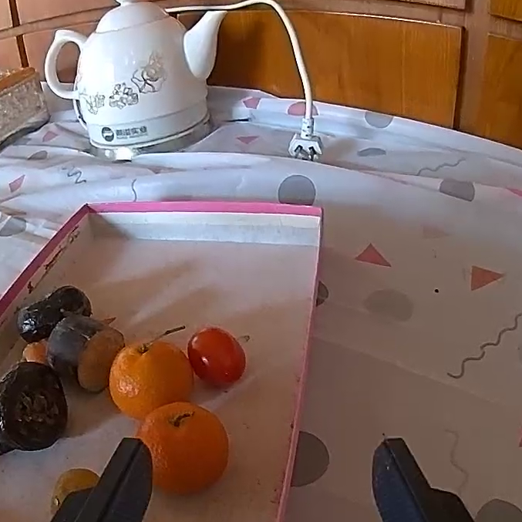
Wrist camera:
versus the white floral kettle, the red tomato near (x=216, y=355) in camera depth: closer
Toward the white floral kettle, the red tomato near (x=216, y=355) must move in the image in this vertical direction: up.
